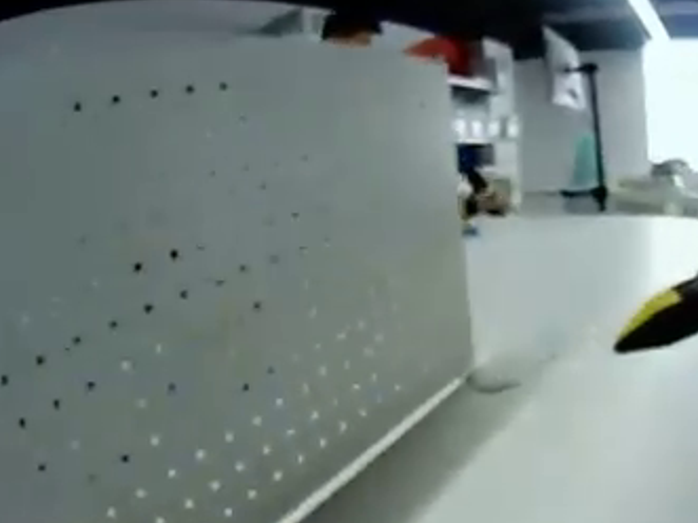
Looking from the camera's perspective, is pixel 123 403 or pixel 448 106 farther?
pixel 448 106

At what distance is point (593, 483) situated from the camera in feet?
0.924

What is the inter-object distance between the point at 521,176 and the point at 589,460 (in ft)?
16.319

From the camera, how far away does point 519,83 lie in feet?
15.785

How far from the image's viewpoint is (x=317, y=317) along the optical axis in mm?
353

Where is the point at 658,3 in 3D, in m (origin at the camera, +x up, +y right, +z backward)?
(3.013, 2.893, -3.378)

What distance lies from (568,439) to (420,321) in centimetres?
18.6

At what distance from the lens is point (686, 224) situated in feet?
4.241

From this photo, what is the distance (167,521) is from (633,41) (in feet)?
18.826

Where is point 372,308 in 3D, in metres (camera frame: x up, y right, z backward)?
(-0.042, 0.020, -0.396)

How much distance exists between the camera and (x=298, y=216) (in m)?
0.338

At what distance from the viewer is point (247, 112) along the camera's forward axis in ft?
0.986

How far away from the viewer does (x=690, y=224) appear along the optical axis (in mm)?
1308

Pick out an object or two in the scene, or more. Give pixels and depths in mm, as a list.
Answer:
- white perforated mounting plate (110, 370): 237 mm

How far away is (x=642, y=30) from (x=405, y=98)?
534.9 cm

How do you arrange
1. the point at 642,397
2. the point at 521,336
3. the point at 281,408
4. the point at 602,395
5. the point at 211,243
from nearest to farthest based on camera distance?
the point at 211,243, the point at 281,408, the point at 642,397, the point at 602,395, the point at 521,336

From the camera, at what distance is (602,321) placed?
1.951ft
